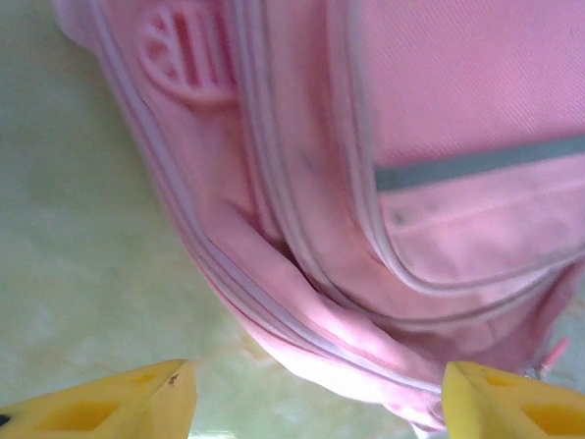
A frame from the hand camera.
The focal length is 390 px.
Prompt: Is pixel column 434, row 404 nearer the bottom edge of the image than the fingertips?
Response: yes

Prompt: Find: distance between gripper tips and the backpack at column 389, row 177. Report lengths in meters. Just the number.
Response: 0.073

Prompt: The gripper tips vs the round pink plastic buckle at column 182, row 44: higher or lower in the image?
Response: lower

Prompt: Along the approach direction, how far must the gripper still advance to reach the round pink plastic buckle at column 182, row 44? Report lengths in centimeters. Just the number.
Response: 7.5

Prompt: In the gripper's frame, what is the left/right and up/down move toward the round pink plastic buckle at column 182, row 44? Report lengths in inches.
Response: 1.9 to the left; 2.6 up

